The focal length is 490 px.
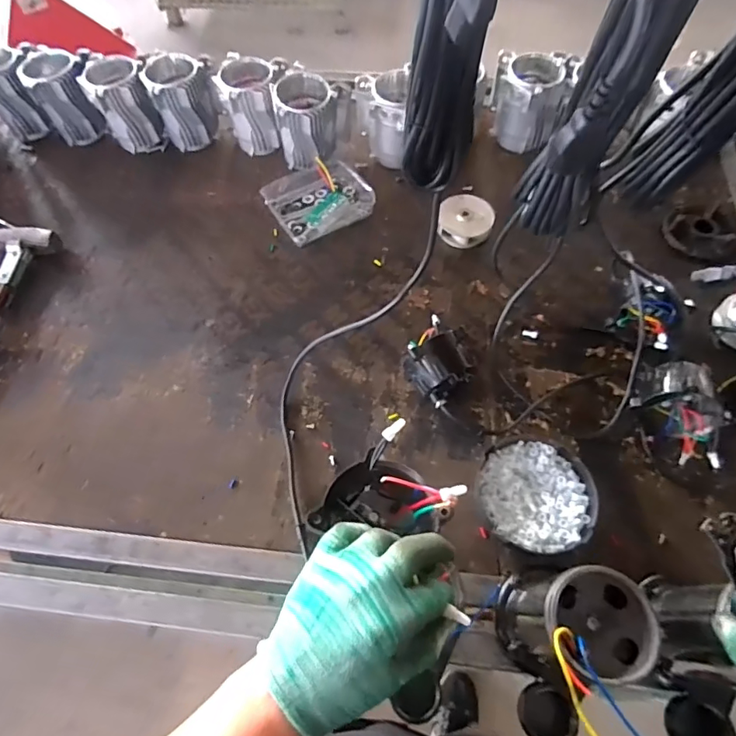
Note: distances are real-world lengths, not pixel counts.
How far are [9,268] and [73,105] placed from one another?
34.1 centimetres

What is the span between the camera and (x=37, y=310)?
2.617 feet

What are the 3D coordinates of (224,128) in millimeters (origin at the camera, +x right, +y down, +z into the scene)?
(-298, -499, 1016)

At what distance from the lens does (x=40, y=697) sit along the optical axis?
1197mm

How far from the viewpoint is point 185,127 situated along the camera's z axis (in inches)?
36.05

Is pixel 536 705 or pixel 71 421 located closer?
pixel 536 705

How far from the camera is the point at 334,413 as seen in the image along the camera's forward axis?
0.71 meters

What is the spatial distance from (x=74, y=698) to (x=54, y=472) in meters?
0.92

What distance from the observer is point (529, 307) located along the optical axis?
76.9 cm

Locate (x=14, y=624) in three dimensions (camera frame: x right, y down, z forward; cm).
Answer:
(-88.1, 63.9, 121.5)

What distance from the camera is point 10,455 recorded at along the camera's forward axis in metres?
0.69

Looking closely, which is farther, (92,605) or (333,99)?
(333,99)

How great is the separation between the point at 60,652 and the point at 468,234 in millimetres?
1380

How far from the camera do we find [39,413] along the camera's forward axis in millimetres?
720

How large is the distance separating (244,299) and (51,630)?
41.43 inches

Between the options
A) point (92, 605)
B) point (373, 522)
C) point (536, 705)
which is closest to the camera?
point (373, 522)

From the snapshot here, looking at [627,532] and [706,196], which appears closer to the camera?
[627,532]

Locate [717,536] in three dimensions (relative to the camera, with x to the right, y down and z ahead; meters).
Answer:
(0.310, 0.149, 0.431)

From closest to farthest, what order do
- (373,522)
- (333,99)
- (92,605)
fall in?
1. (373,522)
2. (92,605)
3. (333,99)

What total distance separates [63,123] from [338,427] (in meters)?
0.80

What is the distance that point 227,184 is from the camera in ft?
3.04

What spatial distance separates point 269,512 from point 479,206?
599mm

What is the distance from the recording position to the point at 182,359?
75.5cm
